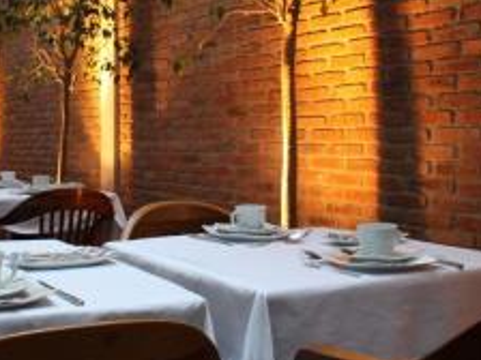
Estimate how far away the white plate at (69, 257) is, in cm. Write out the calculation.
Opposite edges: (15, 263), (110, 254)
Actual span ~ 20.6 cm
Apparent span = sqrt((110 - 15)**2 + (263 - 254)**2) = 95 px
Focal length ~ 870 px
Distance from the camera = focal length * actual span / apparent span = 870 * 20.6 / 95 = 188.7 cm
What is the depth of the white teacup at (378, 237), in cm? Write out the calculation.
Opposite edges: (356, 238), (400, 238)
Actual span ~ 10.0 cm
Apparent span = 400 - 356 = 44 px
Distance from the camera = focal length * actual span / apparent span = 870 * 10.0 / 44 = 197.7 cm
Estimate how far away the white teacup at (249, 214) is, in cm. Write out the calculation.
Opposite edges: (231, 216), (267, 216)
Actual span ~ 10.5 cm
Apparent span = 267 - 231 = 36 px
Distance from the camera = focal length * actual span / apparent span = 870 * 10.5 / 36 = 253.8 cm
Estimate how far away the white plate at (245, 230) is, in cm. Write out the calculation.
Opposite edges: (213, 228), (282, 229)
Actual span ~ 19.9 cm
Apparent span = sqrt((282 - 213)**2 + (229 - 228)**2) = 69 px
Distance from the camera = focal length * actual span / apparent span = 870 * 19.9 / 69 = 250.9 cm
